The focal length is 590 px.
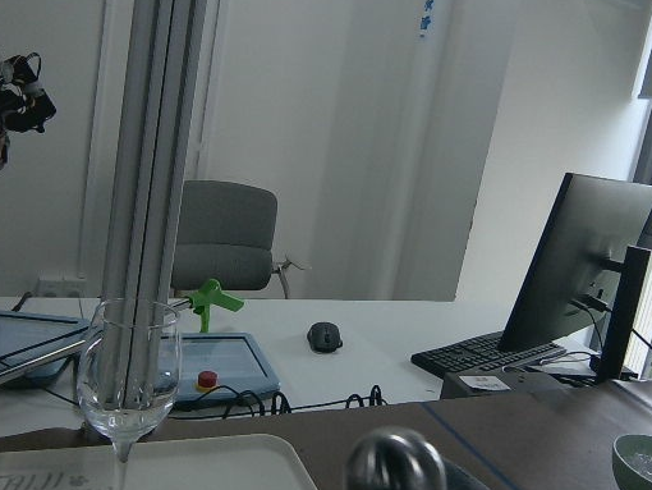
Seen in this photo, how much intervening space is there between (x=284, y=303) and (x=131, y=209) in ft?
3.038

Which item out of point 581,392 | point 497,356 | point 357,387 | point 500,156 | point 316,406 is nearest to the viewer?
point 316,406

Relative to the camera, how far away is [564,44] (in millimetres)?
2400

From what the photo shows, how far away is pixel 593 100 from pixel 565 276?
1846 mm

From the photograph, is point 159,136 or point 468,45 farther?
point 468,45

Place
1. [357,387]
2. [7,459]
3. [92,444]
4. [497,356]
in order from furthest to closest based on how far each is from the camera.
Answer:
[497,356] → [357,387] → [92,444] → [7,459]

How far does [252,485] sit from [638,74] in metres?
2.756

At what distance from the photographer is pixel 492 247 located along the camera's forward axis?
2.517 meters

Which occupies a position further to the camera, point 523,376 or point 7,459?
point 523,376

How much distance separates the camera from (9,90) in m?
1.182

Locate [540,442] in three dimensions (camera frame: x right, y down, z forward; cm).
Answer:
(28.5, 26.2, 78.5)

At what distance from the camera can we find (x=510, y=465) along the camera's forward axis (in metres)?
0.717

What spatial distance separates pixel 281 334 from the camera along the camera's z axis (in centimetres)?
127.7

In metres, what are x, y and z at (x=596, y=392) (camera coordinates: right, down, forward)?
(0.455, 0.248, 0.986)

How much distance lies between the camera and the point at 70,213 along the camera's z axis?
7.901 ft

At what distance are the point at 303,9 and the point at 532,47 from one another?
984 mm

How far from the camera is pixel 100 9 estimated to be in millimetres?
2257

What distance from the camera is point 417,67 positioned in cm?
258.6

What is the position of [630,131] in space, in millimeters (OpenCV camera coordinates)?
(1445, -539, 2745)

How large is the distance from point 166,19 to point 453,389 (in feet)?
2.463

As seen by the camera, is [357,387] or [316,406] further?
[357,387]

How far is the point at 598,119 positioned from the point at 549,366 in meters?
1.715

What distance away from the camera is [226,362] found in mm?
1041
